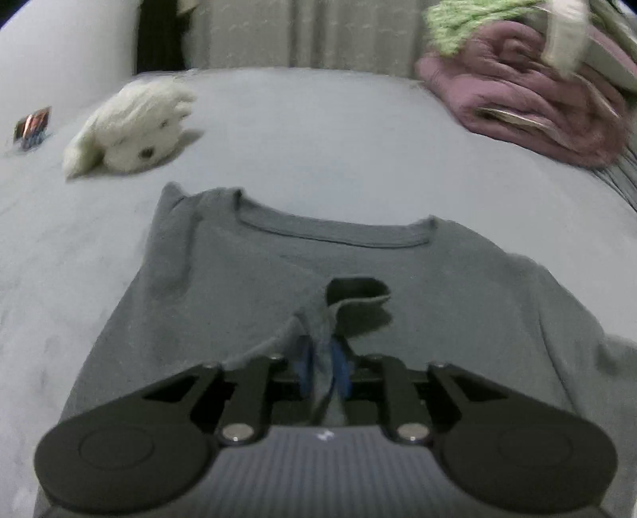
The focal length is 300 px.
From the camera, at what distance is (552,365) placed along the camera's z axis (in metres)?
0.15

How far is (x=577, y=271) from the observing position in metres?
0.23

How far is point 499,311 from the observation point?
184mm

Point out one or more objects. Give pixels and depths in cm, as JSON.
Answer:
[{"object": "pale grey bedspread", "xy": [318, 131], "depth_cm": 42.3}, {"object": "folded mauve blanket", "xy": [530, 108], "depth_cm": 46.1}, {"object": "white plush toy", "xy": [135, 131], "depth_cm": 29.0}, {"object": "flat grey cotton T-shirt", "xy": [247, 287], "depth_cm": 18.7}]

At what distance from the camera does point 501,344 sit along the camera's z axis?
0.544ft

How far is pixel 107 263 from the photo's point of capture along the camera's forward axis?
8.08 inches

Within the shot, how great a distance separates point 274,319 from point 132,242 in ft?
0.55

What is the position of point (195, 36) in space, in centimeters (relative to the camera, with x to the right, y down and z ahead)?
(-100.3, -184.7, 157.3)

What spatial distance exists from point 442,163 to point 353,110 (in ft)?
0.84

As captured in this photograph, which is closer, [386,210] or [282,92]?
[386,210]

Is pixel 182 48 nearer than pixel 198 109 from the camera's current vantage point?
No

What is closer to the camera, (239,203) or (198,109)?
(239,203)

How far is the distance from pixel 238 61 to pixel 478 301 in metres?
2.35

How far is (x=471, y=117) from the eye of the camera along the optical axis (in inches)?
20.27

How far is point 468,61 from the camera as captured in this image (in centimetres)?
48.9

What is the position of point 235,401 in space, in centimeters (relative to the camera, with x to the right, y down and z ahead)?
(-2.2, 3.1, 6.6)

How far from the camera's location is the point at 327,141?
1.279ft

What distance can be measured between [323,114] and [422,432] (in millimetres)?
548
